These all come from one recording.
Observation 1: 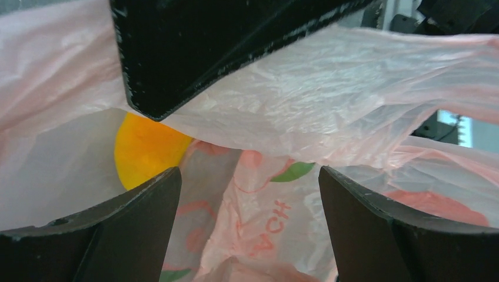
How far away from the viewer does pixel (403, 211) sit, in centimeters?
8.4
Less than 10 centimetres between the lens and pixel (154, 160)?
No.
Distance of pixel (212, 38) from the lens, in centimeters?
6.7
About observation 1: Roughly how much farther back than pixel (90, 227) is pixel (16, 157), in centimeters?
17.5
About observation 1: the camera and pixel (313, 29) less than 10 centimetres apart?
Yes.
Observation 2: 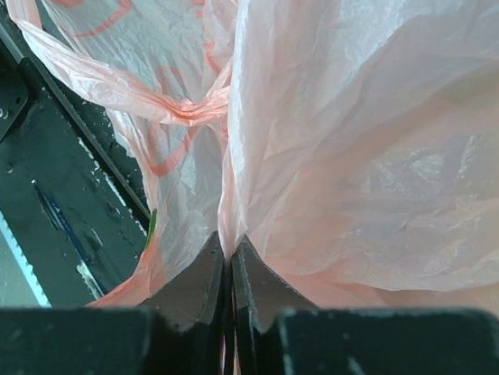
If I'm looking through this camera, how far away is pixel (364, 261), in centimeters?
23.0
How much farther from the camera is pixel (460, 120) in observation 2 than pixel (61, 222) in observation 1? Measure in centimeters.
14.6
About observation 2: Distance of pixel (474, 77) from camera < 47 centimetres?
Yes.
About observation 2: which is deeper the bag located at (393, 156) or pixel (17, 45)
pixel (17, 45)
